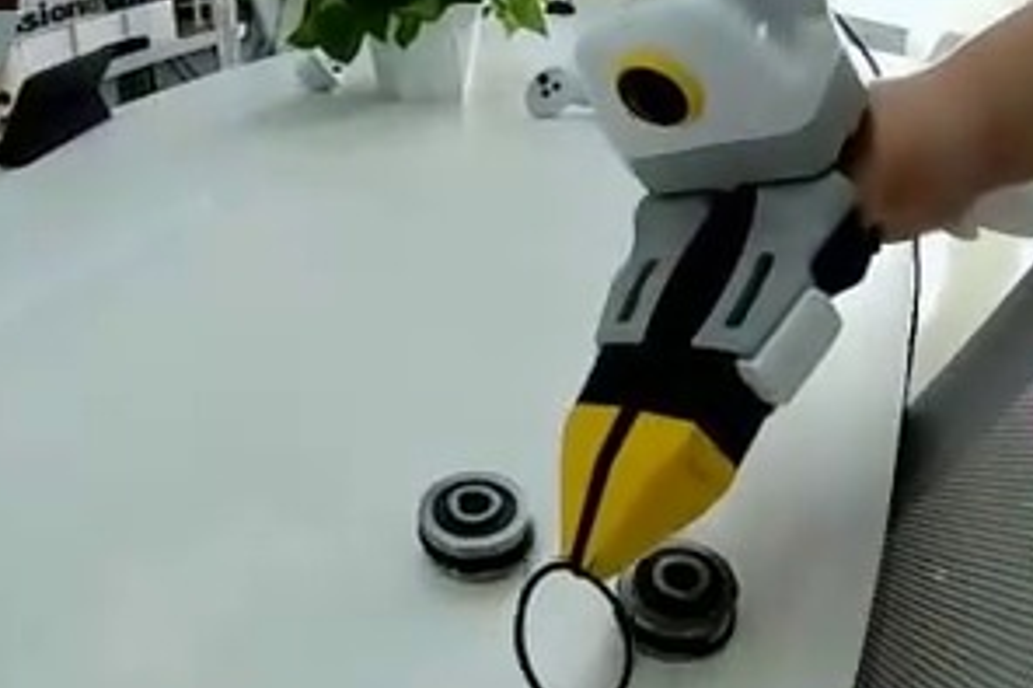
If a grasp were aimed at the exact centre of this view, on which side of the laptop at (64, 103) would the gripper close, right or left?
right

Of the right or left border of the picture, which does the laptop sit away from?
right

